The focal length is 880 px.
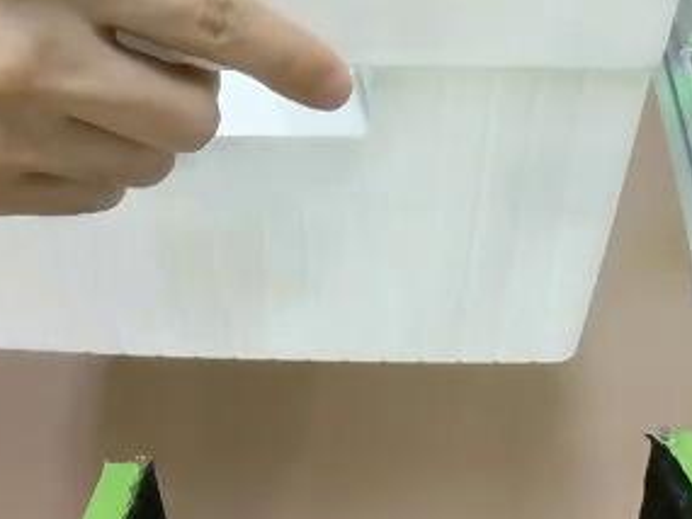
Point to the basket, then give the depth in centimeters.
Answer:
(336,219), 30.3 centimeters

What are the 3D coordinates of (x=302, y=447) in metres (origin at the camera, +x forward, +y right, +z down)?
(0.505, -0.025, 0.109)

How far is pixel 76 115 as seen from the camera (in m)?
0.18

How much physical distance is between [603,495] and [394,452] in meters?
0.12

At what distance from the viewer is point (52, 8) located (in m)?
0.17

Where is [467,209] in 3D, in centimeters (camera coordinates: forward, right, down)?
(30.0, 4.2, -1.7)

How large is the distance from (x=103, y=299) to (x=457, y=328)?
13.7cm

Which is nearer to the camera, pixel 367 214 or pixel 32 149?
pixel 32 149

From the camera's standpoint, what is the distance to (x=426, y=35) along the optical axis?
252 mm

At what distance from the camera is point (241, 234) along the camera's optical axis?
1.010 ft

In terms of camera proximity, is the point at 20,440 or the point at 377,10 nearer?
the point at 377,10

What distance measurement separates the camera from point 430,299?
0.33 meters

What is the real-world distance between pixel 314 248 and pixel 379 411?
0.739 ft

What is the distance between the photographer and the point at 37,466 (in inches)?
19.77

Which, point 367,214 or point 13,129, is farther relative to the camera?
point 367,214

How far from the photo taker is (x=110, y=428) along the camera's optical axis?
0.51m

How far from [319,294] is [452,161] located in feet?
0.25

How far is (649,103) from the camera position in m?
0.62
